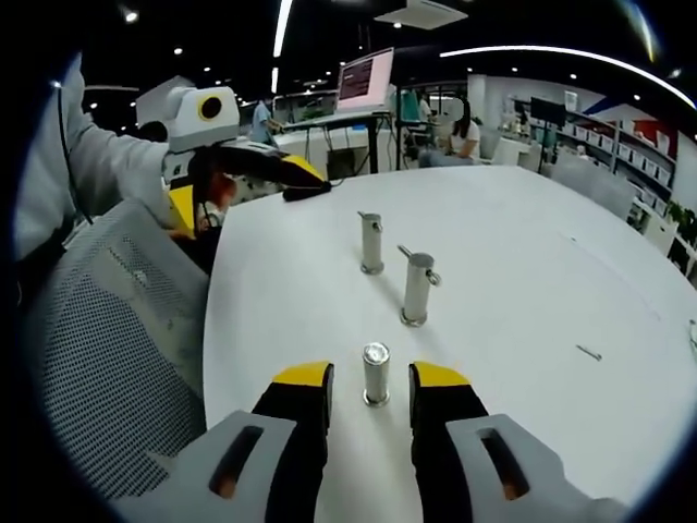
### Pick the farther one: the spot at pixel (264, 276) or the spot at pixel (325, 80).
The spot at pixel (325, 80).

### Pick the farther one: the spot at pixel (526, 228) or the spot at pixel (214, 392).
The spot at pixel (526, 228).

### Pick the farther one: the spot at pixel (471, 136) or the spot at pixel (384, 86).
The spot at pixel (471, 136).

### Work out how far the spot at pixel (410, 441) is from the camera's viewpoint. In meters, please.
0.115 metres.

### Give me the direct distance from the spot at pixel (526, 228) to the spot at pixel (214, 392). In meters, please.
0.497 metres.

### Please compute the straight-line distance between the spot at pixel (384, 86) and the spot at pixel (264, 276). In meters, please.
0.673 metres.

